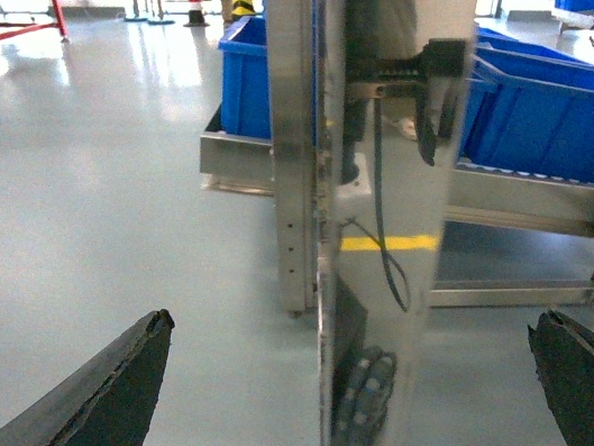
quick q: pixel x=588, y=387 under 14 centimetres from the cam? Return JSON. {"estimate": true}
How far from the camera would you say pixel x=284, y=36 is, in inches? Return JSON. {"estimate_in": 24.6}
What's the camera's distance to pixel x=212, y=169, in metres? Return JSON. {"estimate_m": 0.800}
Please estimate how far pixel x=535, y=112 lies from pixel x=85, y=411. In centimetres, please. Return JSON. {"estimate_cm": 89.3}
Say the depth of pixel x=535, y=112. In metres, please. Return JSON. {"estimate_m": 0.800}
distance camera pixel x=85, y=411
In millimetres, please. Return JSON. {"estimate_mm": 73}
